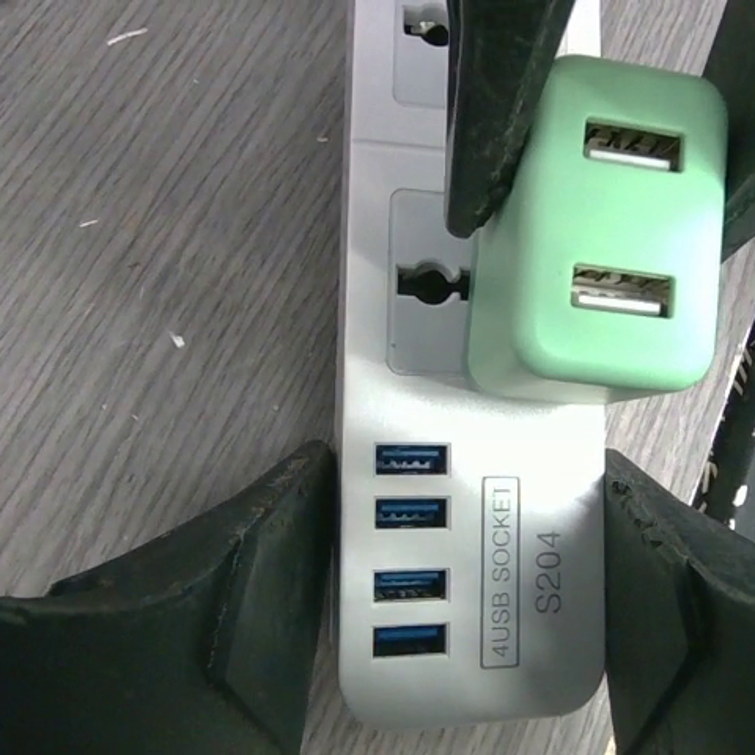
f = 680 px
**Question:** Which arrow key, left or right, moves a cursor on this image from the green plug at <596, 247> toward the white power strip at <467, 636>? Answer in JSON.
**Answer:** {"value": "left"}

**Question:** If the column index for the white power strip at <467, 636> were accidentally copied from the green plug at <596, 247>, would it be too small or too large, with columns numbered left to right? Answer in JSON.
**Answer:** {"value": "too large"}

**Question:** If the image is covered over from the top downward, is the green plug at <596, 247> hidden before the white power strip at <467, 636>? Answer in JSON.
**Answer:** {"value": "yes"}

